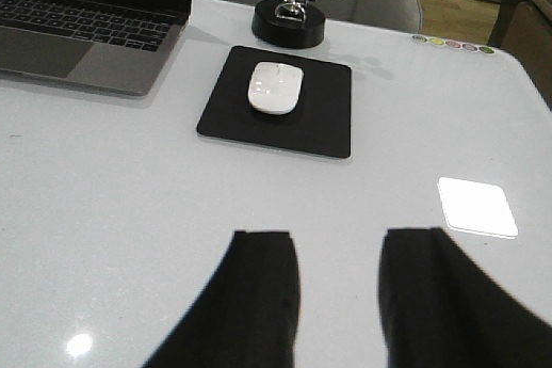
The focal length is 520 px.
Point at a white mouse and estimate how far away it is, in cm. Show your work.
Location: (274, 82)
Edge pixels: (250, 82), (298, 94)
Apparent span = sqrt((298 - 250)^2 + (94 - 82)^2) = 49 px
True span ≈ 5.7 cm
Distance from the camera = focal length * true span / apparent span = 520 * 5.7 / 49 = 60.5 cm
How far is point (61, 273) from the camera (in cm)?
38.3
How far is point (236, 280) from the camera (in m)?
0.094
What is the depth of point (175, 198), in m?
0.463
